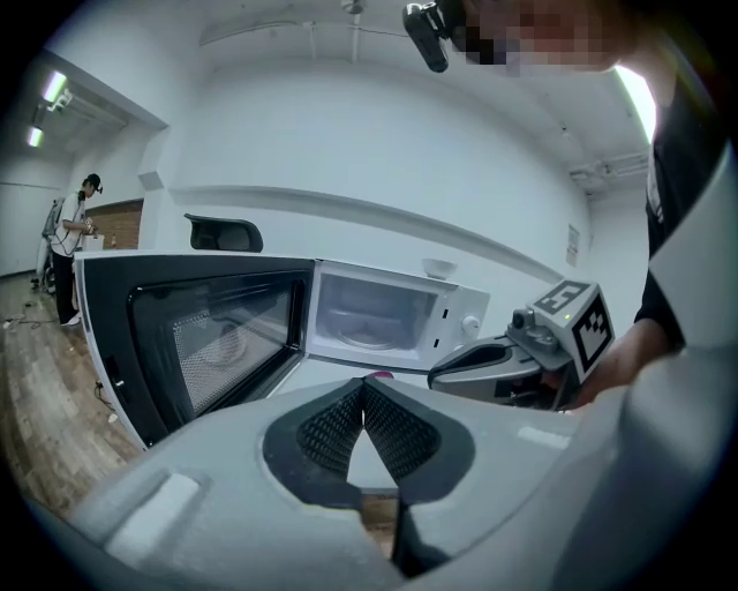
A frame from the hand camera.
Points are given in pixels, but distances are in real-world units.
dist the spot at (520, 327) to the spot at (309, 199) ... 1.58 meters
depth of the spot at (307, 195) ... 1.29 meters
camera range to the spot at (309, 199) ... 1.32 meters
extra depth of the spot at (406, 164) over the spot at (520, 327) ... 1.08 meters
